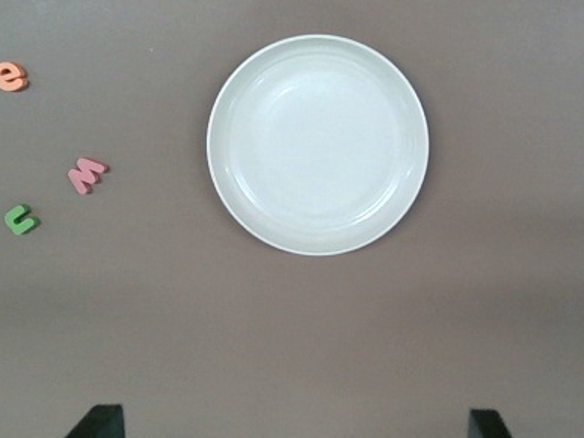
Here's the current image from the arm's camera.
Range to the spot at (311, 64)? Measure in cm. Answer in JSON.
=> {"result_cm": 52.1}
What's the distance to the spot at (433, 239) from the camera position? Measure in cm. Answer in JSON.
=> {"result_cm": 55.9}
distance camera the spot at (461, 260)
Measure in cm. Answer in JSON.
=> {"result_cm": 56.2}
What is the depth value of the spot at (165, 228)? Measure in cm. Answer in JSON.
=> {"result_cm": 57.8}
Could you tell me how far apart the spot at (311, 64) and the spot at (433, 239) really are? Measure in cm. Answer in JSON.
=> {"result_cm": 20.2}
Estimate depth: the spot at (402, 203). Measure in cm. Answer in JSON.
=> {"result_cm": 53.1}
Tell me the distance between the camera and the spot at (409, 382). Measure in cm. Answer in JSON.
=> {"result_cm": 59.9}
Depth estimate for the spot at (500, 334), please. Measure in cm. Answer in JSON.
=> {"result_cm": 57.8}
